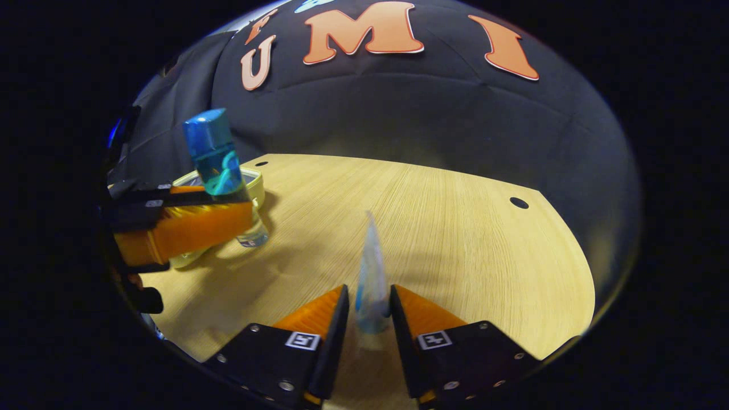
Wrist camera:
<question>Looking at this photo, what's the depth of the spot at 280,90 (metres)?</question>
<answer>approximately 0.466 m</answer>
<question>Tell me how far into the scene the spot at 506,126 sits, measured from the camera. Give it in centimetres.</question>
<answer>approximately 31.9 cm</answer>
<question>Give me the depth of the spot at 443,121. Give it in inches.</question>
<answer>approximately 15.5 in</answer>
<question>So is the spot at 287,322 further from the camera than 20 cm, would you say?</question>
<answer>no</answer>
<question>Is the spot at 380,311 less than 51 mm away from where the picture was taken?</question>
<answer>no</answer>
